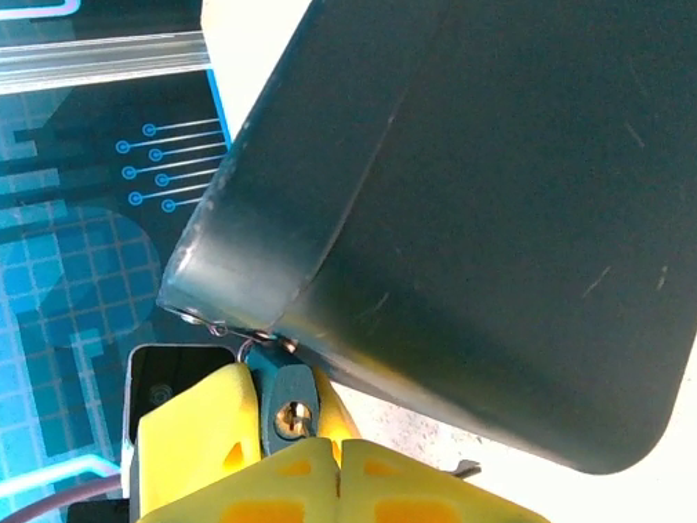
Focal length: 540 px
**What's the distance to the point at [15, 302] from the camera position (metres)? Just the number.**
0.632

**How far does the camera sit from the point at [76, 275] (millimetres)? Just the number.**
660

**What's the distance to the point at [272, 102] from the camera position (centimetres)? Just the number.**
6.8

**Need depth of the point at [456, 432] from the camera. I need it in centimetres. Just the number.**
30.2

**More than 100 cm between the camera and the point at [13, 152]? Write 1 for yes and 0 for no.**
0

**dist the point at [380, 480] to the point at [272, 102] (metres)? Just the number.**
0.053

